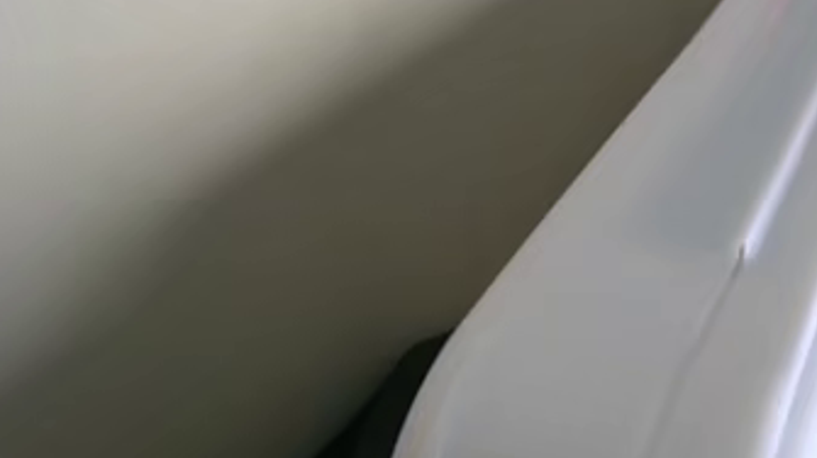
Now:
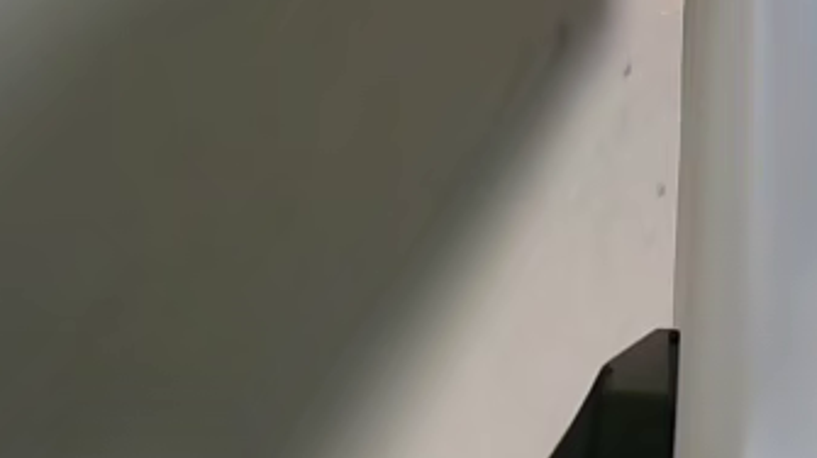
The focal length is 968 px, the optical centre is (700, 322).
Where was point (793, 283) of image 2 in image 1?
moved
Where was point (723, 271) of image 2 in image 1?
moved
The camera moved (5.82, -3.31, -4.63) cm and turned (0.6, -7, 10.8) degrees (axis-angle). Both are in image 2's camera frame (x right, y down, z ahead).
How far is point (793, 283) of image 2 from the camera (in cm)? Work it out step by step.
Same point in image 1: it moved, so can't triangulate
Depth ≈ 8.3 cm
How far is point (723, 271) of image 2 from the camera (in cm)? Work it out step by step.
Same point in image 1: it moved, so can't triangulate
Depth ≈ 8.6 cm
